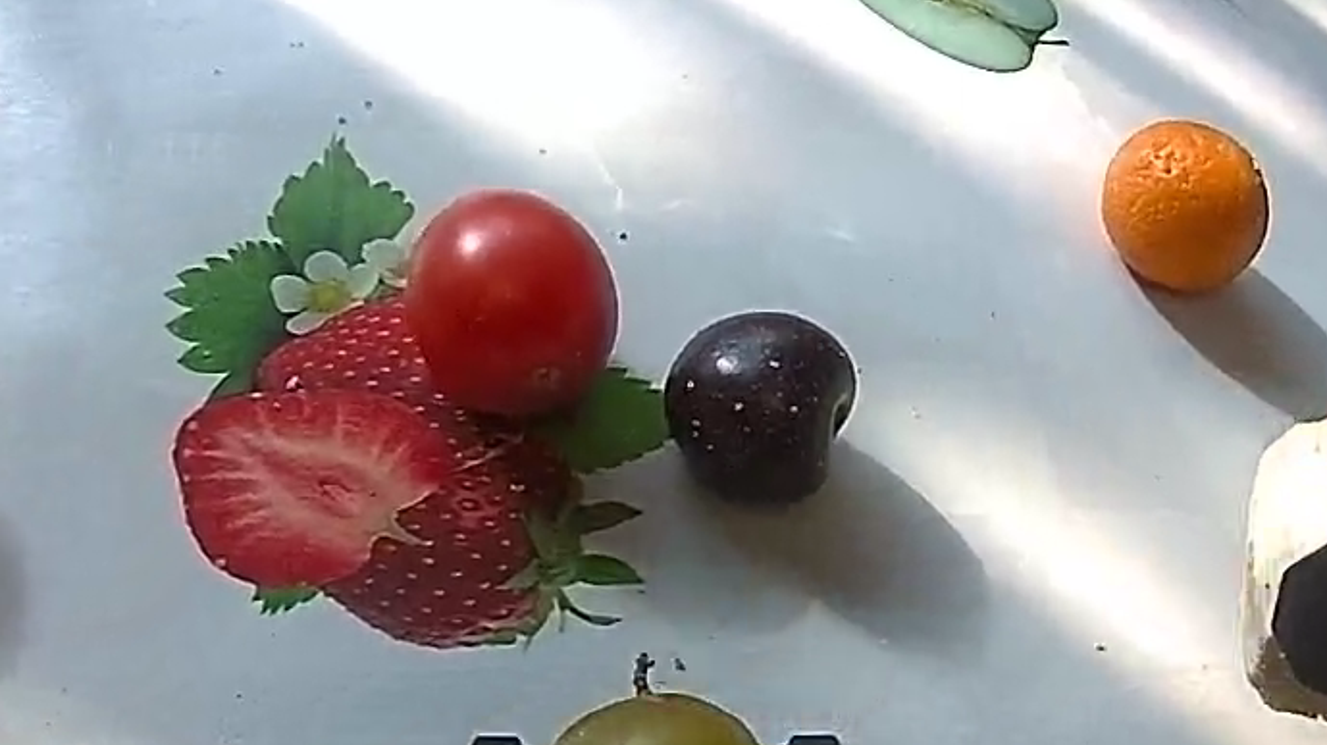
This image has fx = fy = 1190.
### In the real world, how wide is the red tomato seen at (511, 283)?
0.030 m

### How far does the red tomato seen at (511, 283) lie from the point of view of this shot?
0.159 m

